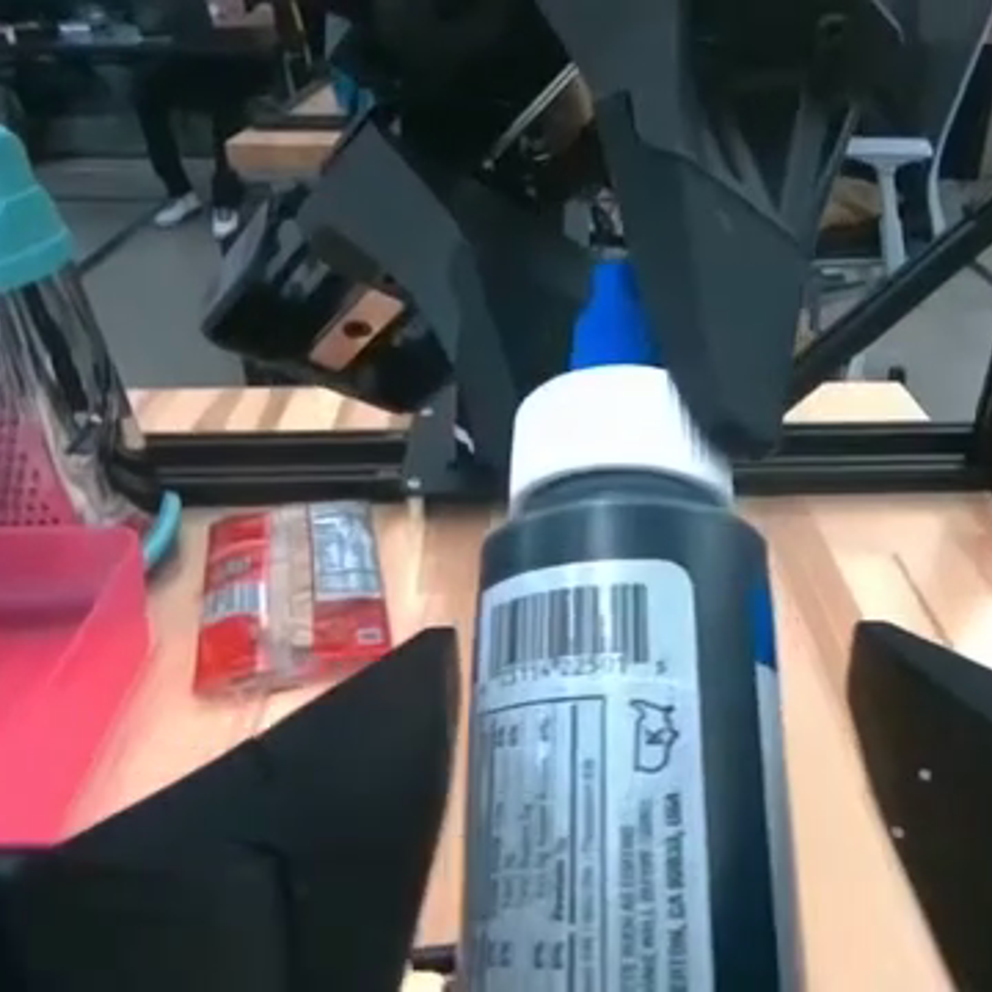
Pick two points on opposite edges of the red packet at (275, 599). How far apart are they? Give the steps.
Real span ≈ 10.1 cm
Opposite edges: (203, 608), (381, 586)
Span in the image = sqrt((381 - 203)^2 + (608 - 586)^2) = 179 px
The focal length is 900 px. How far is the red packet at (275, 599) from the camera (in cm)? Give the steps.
Depth = focal length * real span / span in the image = 900 * 10.1 / 179 = 50.8 cm
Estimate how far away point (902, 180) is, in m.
2.130
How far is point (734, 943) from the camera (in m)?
0.078
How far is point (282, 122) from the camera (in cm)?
197.1
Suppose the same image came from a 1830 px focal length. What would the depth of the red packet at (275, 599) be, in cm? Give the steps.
Depth = focal length * real span / span in the image = 1830 * 10.1 / 179 = 103.3 cm
